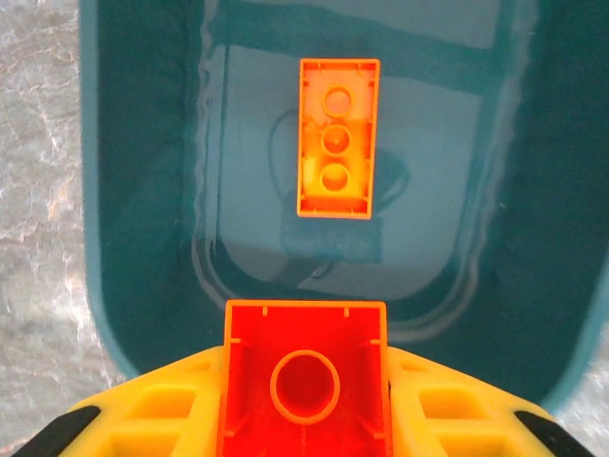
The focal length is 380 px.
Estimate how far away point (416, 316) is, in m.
0.18
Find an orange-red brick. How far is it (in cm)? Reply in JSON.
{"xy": [304, 367], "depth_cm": 7.4}
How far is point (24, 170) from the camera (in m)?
0.19
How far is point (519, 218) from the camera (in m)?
0.16
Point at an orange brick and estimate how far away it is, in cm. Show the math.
Position in the image: (335, 138)
Endpoints: (336, 217), (340, 59)
Apparent span = sqrt((340 - 336)**2 + (217 - 59)**2) = 158 px
True span ~ 6.4 cm
Depth = focal length * true span / apparent span = 380 * 6.4 / 158 = 15.4 cm
